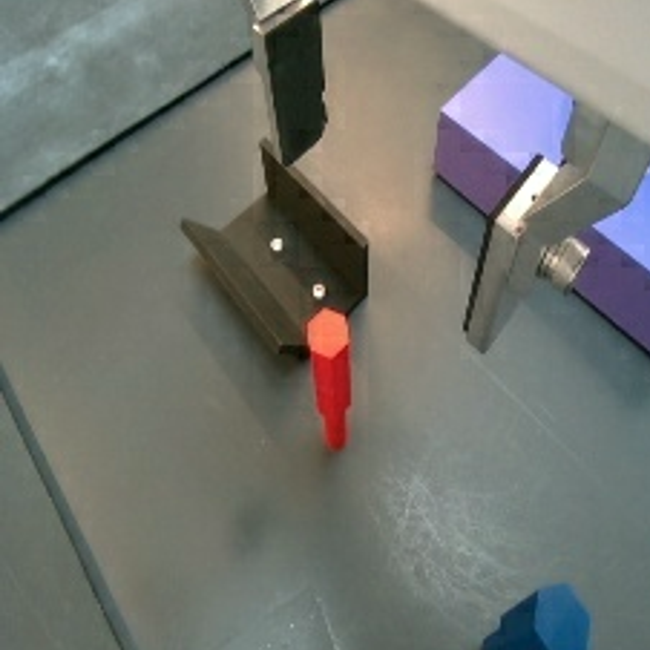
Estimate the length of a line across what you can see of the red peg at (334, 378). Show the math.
Physical span ≈ 1.9 cm
Opposite edges: (314, 378), (349, 378)
Span in the image = 349 − 314 = 35 px
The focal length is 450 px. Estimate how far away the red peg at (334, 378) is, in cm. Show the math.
Distance = focal length × physical span ÷ span in the image = 450 × 1.9 ÷ 35 = 24.4 cm
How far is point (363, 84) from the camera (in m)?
0.48
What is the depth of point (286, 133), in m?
0.17
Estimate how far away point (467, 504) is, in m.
0.29
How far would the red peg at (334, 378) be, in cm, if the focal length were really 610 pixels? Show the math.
Distance = focal length × physical span ÷ span in the image = 610 × 1.9 ÷ 35 = 33.1 cm
